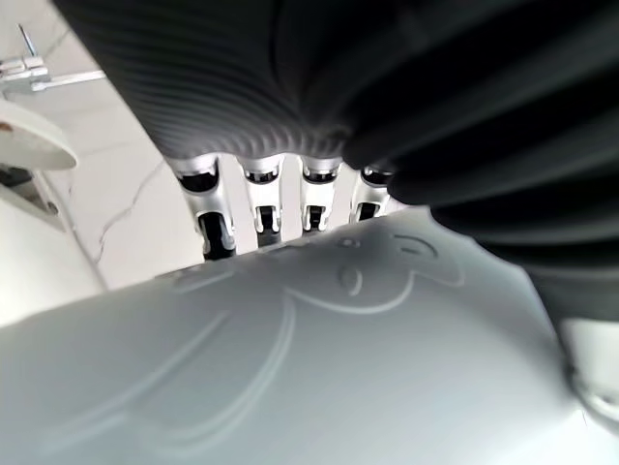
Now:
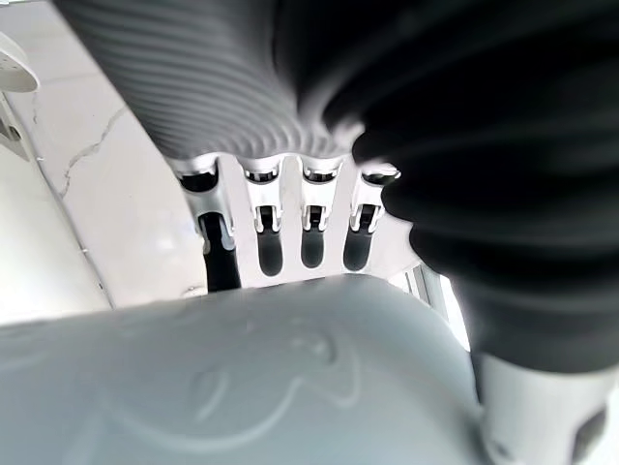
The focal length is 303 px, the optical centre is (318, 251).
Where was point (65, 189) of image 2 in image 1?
[99, 254]
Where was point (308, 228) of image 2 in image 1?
on the gripper
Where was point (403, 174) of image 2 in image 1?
on the gripper
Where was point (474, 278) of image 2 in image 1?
on the gripper
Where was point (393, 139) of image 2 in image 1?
on the gripper
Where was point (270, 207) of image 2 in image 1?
on the gripper
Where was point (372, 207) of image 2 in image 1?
on the gripper
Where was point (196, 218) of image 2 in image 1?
on the gripper
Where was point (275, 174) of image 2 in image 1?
on the gripper
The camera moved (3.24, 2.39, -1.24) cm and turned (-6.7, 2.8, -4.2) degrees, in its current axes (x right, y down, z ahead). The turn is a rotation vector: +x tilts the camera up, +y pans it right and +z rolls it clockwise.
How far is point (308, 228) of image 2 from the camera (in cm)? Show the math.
Match in image 1: it moves with the camera, so can't triangulate
Estimated depth ≈ 16.9 cm
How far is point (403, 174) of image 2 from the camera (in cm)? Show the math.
Match in image 1: it moves with the camera, so can't triangulate
Estimated depth ≈ 6.7 cm
